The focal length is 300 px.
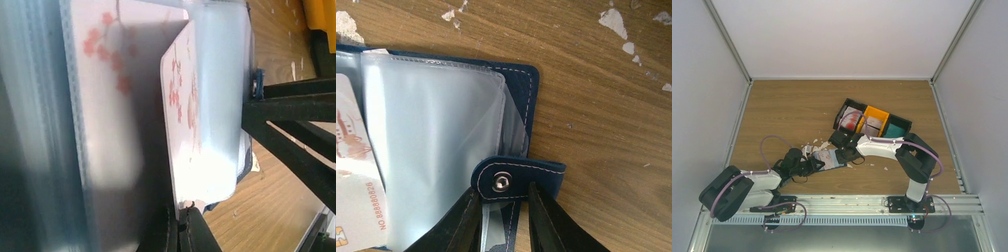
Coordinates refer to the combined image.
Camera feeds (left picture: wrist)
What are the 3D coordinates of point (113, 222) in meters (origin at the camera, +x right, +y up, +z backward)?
(-0.014, -0.026, -0.078)

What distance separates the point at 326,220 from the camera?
1.606 feet

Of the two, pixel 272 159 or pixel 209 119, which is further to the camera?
pixel 272 159

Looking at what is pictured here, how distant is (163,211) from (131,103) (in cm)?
3.4

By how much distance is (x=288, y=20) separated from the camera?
0.24m

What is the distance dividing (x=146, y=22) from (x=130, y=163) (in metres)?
0.04

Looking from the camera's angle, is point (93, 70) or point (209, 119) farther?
point (209, 119)

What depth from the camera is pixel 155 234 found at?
7.4 centimetres

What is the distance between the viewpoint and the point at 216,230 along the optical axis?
0.547ft

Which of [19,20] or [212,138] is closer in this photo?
[19,20]

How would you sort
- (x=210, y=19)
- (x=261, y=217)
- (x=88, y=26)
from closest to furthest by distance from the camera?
(x=88, y=26)
(x=210, y=19)
(x=261, y=217)

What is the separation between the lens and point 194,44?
105 millimetres

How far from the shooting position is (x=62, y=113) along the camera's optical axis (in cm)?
6.7

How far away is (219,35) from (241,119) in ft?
0.17

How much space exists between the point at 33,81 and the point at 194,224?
0.177 ft

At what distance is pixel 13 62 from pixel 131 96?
1.11 inches

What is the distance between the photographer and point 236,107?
5.42 inches

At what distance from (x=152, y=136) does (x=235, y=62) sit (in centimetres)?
6.5

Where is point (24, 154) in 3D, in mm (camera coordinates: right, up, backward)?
(-34, -7, -70)

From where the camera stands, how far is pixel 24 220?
0.07 metres

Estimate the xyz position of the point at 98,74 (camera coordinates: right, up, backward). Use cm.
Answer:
(-1.6, 1.2, -6.8)

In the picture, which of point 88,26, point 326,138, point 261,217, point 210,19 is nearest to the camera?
point 88,26

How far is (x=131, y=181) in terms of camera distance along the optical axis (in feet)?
0.27
